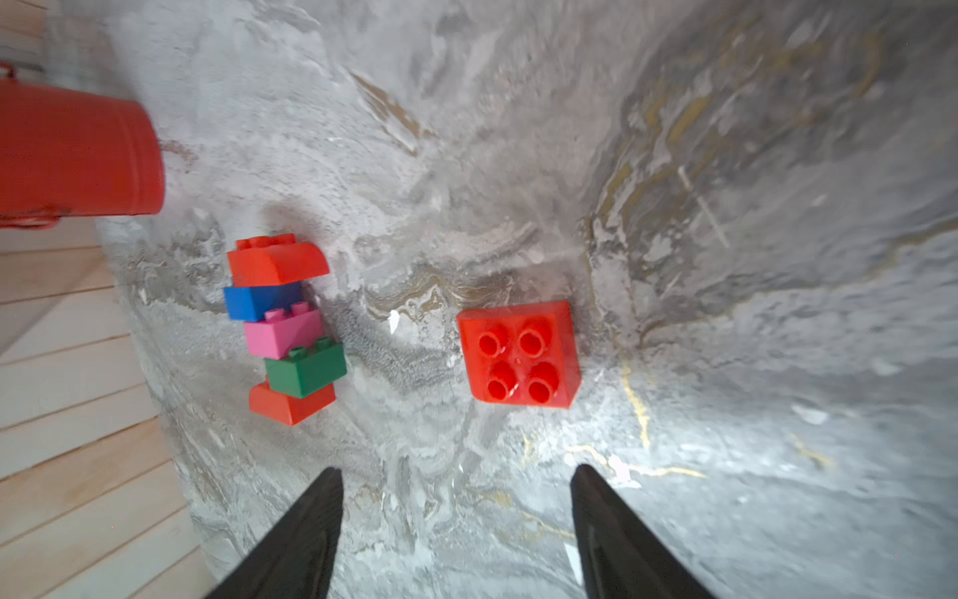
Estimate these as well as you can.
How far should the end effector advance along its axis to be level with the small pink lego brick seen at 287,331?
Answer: About 9.9 centimeters
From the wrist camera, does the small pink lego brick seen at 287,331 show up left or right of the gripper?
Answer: Left
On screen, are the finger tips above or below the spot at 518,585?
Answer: Above
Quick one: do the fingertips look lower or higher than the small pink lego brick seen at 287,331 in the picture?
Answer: Lower
